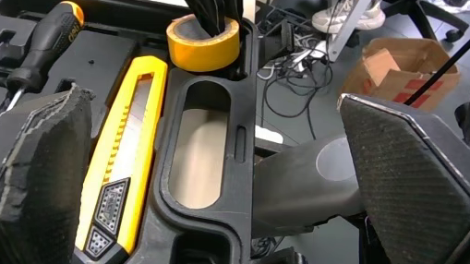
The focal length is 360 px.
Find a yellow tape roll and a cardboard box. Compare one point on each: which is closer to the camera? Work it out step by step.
Yellow tape roll: at (195, 52), depth ≈ 21.0 cm
Cardboard box: at (391, 78), depth ≈ 98.0 cm
Depths: 21.0 < 98.0
Answer: yellow tape roll
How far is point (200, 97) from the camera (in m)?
0.22
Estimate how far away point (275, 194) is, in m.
0.44
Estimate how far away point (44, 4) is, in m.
0.26
